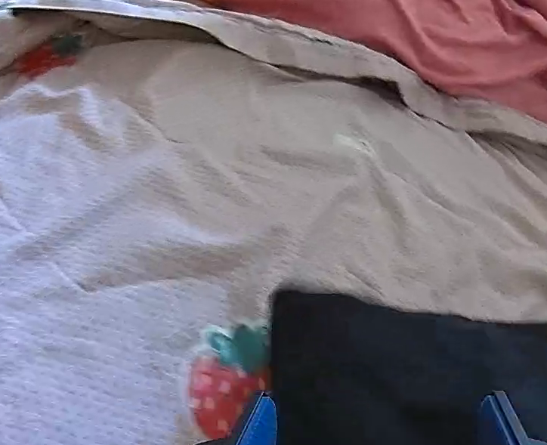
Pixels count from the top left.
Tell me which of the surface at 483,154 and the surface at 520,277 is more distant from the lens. the surface at 483,154
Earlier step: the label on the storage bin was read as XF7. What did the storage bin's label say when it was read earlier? The storage bin's label said XF7.
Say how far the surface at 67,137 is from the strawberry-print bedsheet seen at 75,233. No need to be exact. approximately 3 inches
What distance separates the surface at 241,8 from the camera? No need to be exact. approximately 19 inches
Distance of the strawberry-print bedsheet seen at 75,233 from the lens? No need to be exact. approximately 9 inches
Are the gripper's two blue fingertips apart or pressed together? The gripper is open, with its two fingertips apart.
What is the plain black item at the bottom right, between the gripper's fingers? A piece of black cloth
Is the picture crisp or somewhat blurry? The picture is somewhat blurry, with soft edges and little fine detail.
